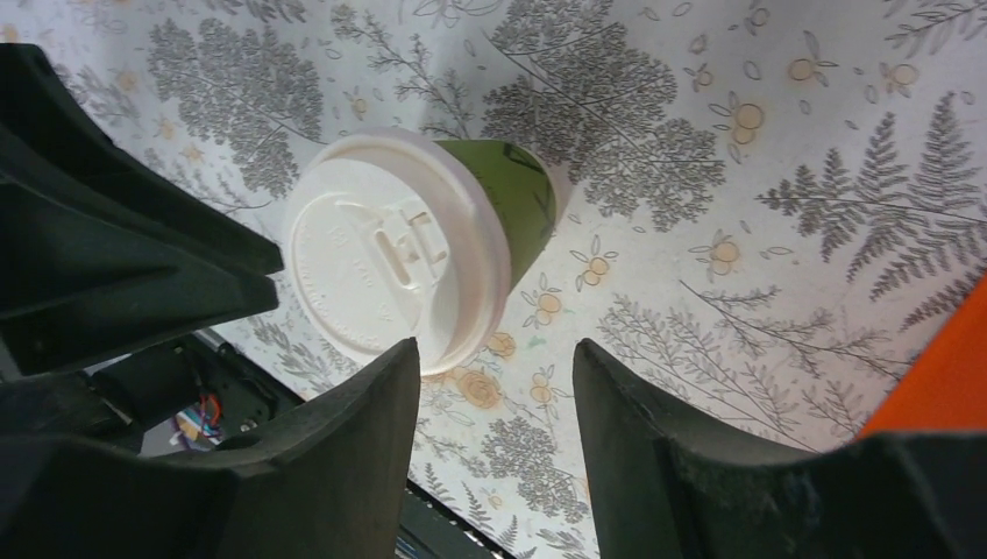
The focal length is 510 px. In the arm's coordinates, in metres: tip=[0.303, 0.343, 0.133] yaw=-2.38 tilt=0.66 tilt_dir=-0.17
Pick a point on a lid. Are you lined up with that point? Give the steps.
Lid: pixel (399, 259)
Where the gripper would land, going straight down: (603, 240)
Offset right in the picture: about -0.037 m
Offset up in the picture: about 0.021 m, after correcting for the viewing angle (in raw pixels, the point is below the landing spot)
Picture right, in the arm's axes = (cos(yaw), sin(yaw)) = (cos(-2.38), sin(-2.38)) = (-0.724, -0.690)
Picture up, in the arm's axes = (-sin(yaw), cos(yaw)) = (0.690, -0.724)
Move = offset right * picture right + offset up * picture up = -0.037 * (-0.724, -0.690) + 0.021 * (0.690, -0.724) = (0.041, 0.010) m
Goal = tip + move = (0.303, 0.343) + (0.041, 0.010) = (0.344, 0.353) m
Length of the move = sqrt(0.041^2 + 0.010^2) = 0.042 m
Lined up (within 0.02 m)? 0.042 >= 0.02, so no
